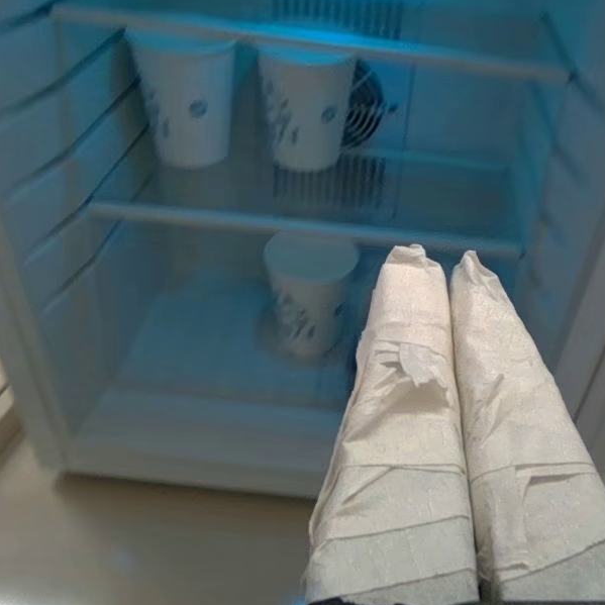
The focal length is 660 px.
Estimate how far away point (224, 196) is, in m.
0.506
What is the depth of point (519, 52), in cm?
47.3
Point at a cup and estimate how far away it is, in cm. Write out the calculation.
Location: (186, 67)
Endpoints: (144, 98), (230, 104)
Size in pixels = √((230 − 144)² + (104 − 98)²) = 86 px
True size ≈ 5.8 cm
Distance = focal length × true size ÷ size in pixels = 660 × 5.8 ÷ 86 = 44.5 cm
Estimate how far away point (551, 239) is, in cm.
38.4
